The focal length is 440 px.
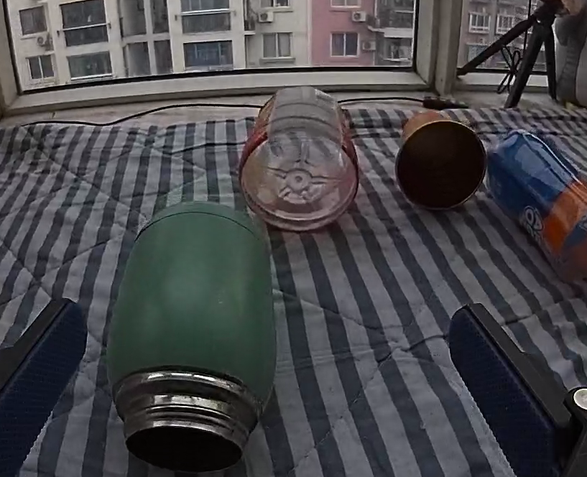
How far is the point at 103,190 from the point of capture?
364mm

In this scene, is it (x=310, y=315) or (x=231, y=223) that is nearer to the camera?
(x=231, y=223)

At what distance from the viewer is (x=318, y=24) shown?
1.935 ft

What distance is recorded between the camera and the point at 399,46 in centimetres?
62.3

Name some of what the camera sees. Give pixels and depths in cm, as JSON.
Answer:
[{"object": "striped blanket", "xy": [375, 401], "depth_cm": 20.9}, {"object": "green insulated cup", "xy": [192, 315], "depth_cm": 16.7}]

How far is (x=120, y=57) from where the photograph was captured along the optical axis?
58.0 cm

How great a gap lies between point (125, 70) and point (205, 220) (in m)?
0.495

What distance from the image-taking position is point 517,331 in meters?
0.239

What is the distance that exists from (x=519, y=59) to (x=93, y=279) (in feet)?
1.987

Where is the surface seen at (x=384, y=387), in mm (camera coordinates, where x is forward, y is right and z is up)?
(215, 47, -77)

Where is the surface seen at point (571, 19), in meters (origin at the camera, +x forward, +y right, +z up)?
(0.537, 0.451, 0.325)

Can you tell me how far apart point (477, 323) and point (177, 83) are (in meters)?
0.592

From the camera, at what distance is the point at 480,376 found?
9.6 centimetres

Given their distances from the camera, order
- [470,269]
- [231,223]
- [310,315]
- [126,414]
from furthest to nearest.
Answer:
[470,269] → [310,315] → [231,223] → [126,414]

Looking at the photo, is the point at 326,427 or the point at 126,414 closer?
the point at 126,414

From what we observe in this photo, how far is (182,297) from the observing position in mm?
172

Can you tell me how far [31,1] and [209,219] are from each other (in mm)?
558

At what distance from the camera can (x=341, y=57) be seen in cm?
62.6
